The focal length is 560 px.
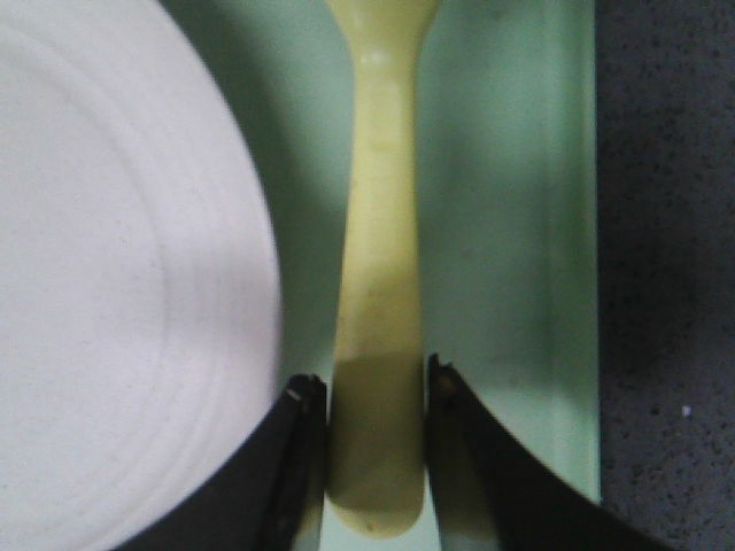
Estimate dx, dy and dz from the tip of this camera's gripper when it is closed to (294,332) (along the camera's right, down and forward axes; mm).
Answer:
(-23, -12, 48)

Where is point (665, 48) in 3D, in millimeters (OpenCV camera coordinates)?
(81, -57, 153)

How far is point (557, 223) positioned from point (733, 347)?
6.3 cm

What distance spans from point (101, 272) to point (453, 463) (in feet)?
0.384

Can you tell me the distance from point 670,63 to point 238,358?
140 mm

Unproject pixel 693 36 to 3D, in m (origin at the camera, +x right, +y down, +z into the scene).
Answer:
(0.088, -0.061, 0.153)

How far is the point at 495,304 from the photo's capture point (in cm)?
16.2

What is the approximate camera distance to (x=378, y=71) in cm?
10.7

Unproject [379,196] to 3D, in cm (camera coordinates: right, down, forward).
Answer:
(0.3, -1.3, 10.9)

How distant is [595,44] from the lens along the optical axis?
0.154 m

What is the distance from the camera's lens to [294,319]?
16.4 centimetres

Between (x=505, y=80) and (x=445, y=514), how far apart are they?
0.362 ft

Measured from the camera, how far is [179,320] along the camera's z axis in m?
0.162

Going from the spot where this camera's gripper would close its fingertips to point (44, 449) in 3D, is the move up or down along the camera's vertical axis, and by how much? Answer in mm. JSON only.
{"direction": "down", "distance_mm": 24}

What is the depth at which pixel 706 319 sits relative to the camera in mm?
163

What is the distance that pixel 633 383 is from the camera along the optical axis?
167 mm

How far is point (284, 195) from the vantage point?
0.518ft

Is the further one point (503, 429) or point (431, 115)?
point (431, 115)

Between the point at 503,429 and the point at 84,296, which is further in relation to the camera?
the point at 84,296

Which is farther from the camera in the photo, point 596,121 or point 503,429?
point 596,121

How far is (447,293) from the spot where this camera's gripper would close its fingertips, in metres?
0.055

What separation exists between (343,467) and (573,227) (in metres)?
0.091

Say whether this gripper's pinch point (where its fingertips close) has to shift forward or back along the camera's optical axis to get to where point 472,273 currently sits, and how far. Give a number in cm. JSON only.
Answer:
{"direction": "forward", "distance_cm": 4.4}

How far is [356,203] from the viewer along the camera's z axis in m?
0.111

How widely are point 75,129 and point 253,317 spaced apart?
0.234 ft
